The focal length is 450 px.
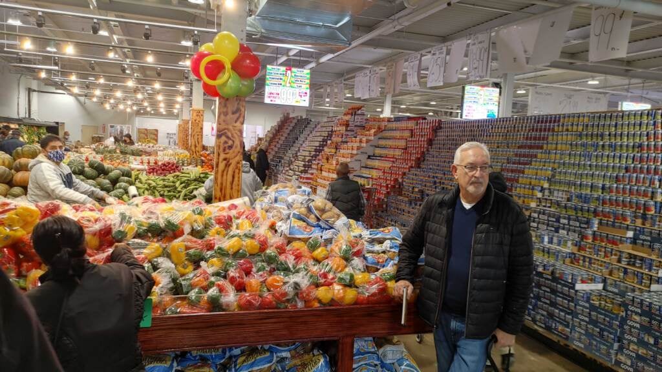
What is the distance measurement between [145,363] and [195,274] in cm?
53

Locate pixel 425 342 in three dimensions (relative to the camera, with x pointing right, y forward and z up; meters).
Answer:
(0.98, 4.75, -1.64)

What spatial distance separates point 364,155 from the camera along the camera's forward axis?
9516 millimetres

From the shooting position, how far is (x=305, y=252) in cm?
301

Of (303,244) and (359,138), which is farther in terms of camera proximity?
(359,138)

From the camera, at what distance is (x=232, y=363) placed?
266cm

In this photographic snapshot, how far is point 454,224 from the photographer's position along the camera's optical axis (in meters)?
2.54

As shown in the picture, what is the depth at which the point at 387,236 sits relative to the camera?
11.5 ft

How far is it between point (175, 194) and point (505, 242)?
5621 millimetres

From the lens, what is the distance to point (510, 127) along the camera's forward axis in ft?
21.0

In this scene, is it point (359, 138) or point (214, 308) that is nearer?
point (214, 308)

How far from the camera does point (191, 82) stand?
59.0 ft

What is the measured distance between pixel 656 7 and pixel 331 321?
257 inches

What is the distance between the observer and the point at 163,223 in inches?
115

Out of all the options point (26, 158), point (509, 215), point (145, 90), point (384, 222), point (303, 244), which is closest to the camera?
point (509, 215)

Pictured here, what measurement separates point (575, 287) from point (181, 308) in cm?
405

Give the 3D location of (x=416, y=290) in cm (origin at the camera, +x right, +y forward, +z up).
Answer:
(54, 286, -66)

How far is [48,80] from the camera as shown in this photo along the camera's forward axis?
2408cm

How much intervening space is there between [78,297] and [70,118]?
3622cm

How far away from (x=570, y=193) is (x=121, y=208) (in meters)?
4.65

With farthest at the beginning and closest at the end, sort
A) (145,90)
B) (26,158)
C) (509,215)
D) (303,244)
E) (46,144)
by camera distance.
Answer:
(145,90) → (26,158) → (46,144) → (303,244) → (509,215)

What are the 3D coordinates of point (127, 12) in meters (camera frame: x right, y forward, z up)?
(-4.61, 10.24, 3.92)

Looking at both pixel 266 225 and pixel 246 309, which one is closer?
pixel 246 309
